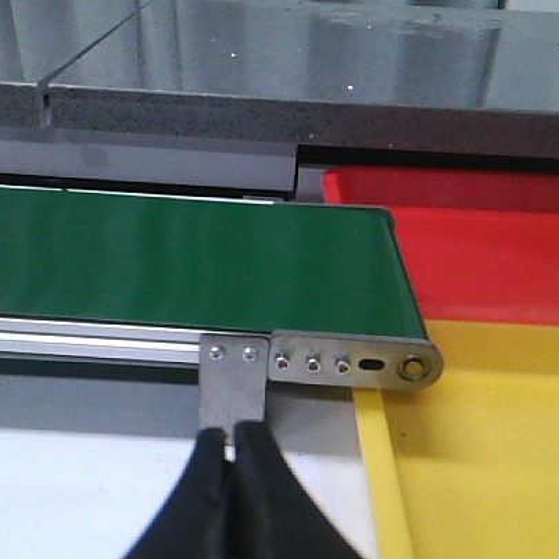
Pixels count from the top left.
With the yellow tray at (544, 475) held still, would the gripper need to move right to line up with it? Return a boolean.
true
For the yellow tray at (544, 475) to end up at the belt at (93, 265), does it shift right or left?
left
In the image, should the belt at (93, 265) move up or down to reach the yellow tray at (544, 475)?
down
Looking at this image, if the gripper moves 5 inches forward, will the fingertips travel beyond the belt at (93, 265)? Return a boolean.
false
